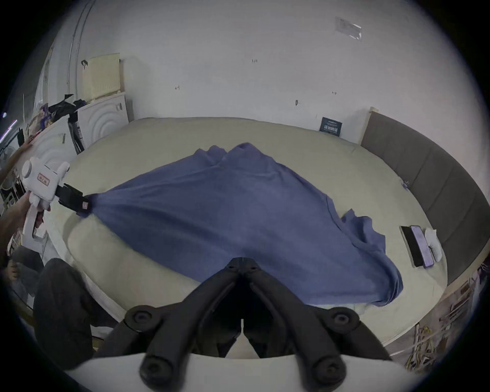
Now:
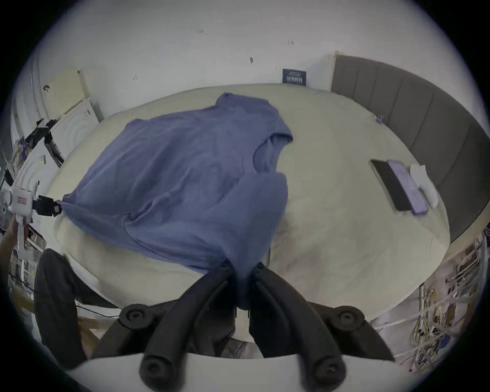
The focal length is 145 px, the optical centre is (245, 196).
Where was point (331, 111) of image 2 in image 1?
[370, 175]
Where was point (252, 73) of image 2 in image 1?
[293, 115]
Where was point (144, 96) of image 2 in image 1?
[182, 110]
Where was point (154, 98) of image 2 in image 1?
[192, 115]
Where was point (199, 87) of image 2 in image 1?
[241, 117]
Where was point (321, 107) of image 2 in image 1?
[362, 168]
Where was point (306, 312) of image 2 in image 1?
on the gripper
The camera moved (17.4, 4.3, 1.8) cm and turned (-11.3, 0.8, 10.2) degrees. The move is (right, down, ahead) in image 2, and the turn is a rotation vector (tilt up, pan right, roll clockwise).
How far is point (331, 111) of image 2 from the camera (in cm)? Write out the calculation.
Match in image 1: (370, 175)
Lens distortion: too large to triangulate
Depth by eye ≈ 40.9 cm
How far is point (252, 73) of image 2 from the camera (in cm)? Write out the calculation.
Match in image 1: (293, 115)
Lens distortion: too large to triangulate
Depth by eye ≈ 78.5 cm
